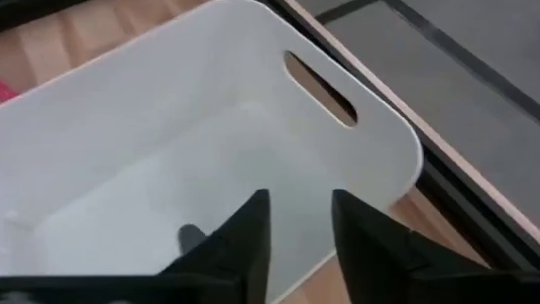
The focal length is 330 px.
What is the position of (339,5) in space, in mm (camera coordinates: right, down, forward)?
(341, -715, 1591)

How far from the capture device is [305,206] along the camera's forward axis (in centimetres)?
19.2

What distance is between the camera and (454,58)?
1.412m

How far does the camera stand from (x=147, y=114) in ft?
0.608

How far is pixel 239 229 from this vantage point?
76mm

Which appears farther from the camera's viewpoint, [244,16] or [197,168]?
[197,168]

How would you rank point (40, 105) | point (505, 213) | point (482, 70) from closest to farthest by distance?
point (40, 105) → point (505, 213) → point (482, 70)

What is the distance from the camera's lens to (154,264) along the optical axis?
0.596 feet

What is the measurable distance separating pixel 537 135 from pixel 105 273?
1521mm

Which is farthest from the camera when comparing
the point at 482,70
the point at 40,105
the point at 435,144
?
the point at 482,70

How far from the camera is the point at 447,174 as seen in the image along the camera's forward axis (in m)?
0.192

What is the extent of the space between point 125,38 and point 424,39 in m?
1.506

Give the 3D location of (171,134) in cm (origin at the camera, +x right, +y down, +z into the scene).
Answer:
(-6.1, -1.1, 20.5)

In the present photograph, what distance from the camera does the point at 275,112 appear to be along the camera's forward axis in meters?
0.207

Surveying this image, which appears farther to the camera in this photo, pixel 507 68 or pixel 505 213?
pixel 507 68

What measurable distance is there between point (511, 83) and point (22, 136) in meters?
1.658

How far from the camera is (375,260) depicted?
74 mm

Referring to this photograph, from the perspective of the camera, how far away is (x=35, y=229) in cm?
19.1

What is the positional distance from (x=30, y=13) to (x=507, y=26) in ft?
6.088

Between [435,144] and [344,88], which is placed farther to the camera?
[435,144]

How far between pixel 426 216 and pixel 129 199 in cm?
17.8

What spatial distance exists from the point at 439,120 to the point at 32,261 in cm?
134.6

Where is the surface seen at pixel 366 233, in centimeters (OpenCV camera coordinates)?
(2.3, 1.9, 7.7)
